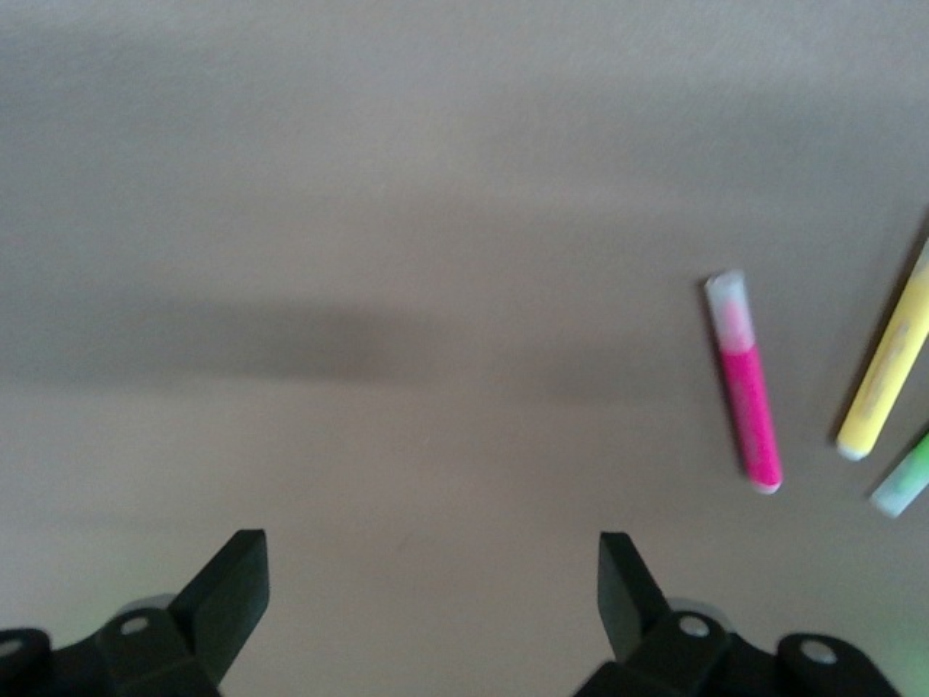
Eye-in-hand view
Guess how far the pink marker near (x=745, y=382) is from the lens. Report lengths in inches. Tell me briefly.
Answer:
From where the picture was taken, the pink marker near (x=745, y=382) is about 10.6 in away.
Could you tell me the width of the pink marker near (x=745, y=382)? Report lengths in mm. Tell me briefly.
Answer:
The estimated width of the pink marker near (x=745, y=382) is 18 mm.
